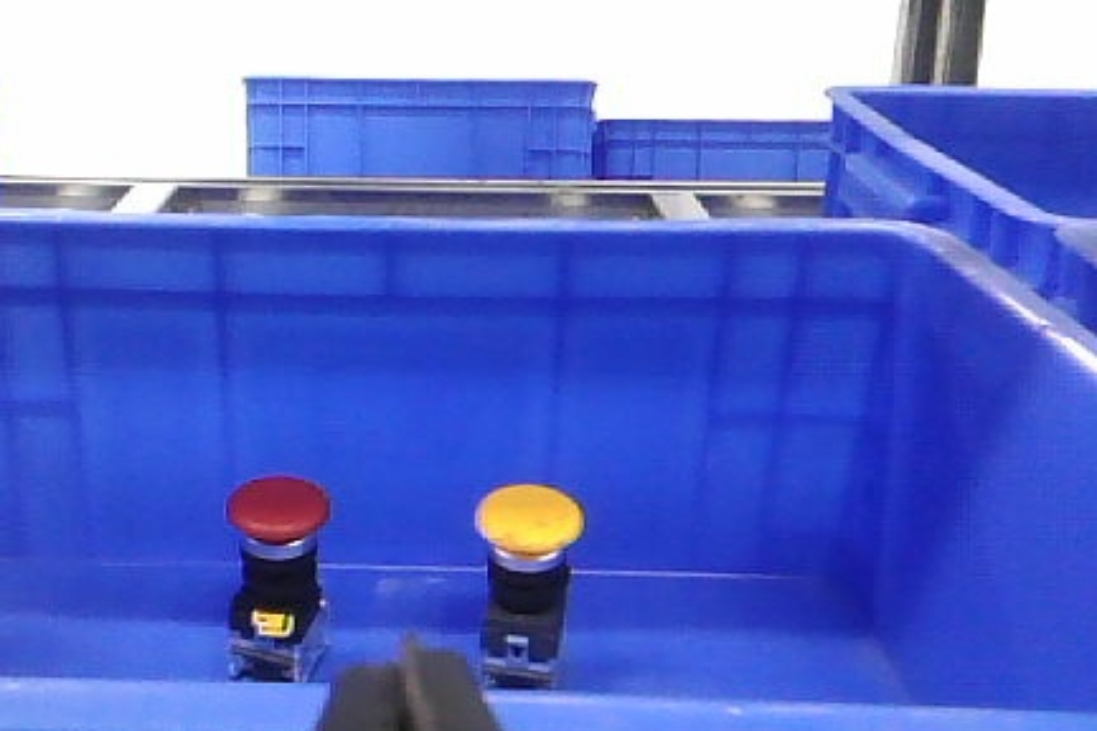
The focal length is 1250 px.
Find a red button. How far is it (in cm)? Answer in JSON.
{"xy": [270, 508], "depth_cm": 46.2}
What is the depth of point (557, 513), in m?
0.454
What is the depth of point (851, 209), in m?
0.721
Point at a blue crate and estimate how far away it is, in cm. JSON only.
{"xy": [316, 128], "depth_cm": 154.9}
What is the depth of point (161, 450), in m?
0.540
